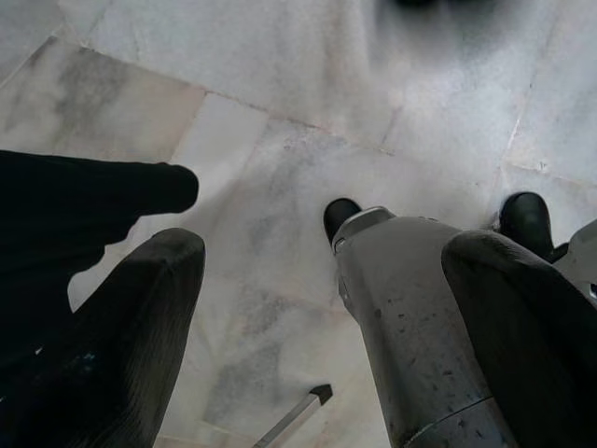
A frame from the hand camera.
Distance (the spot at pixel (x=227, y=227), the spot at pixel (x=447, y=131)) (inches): 15.2
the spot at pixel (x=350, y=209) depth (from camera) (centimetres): 60.3
